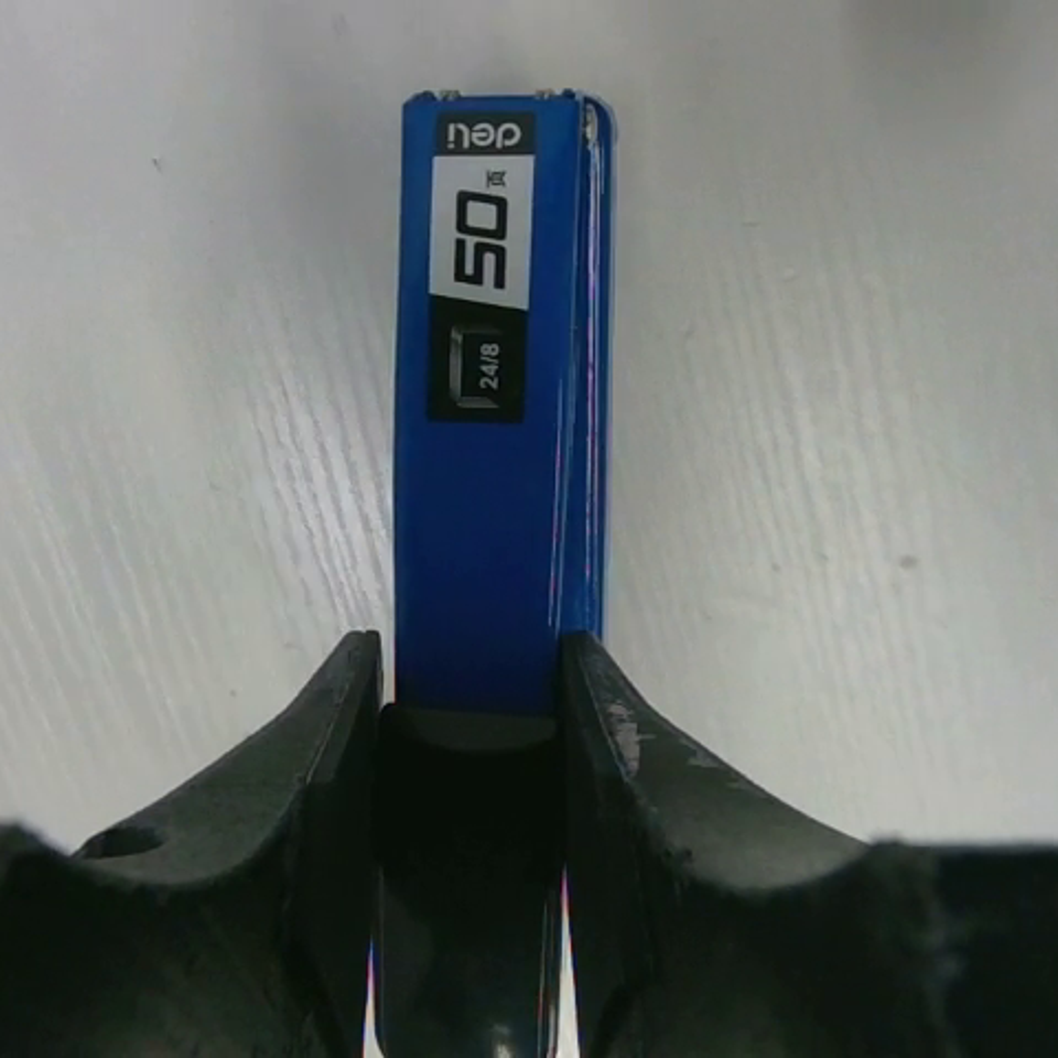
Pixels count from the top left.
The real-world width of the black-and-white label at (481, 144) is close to 1.2 centimeters.
